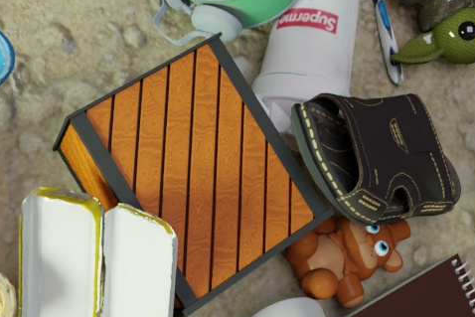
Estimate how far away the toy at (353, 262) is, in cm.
83.5
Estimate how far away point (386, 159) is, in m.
0.760
